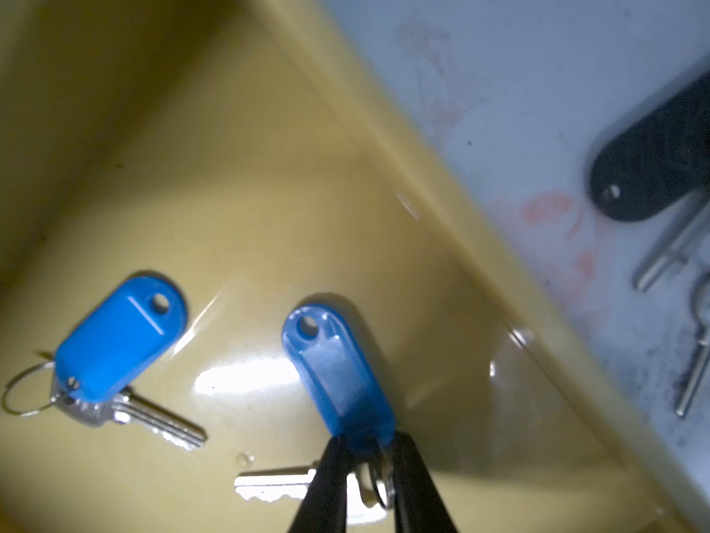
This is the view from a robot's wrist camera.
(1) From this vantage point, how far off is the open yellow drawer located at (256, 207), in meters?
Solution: Somewhere near 0.089 meters.
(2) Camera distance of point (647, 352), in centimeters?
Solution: It's roughly 8.3 centimeters from the lens.
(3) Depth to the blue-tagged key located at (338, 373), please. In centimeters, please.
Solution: 9.1 centimeters or so.
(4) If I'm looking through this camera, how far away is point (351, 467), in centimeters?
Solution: I'd estimate 9.3 centimeters.
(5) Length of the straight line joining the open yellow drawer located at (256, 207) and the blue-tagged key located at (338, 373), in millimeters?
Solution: Somewhere around 52 millimeters.
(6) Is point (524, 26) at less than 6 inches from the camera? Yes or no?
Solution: Yes
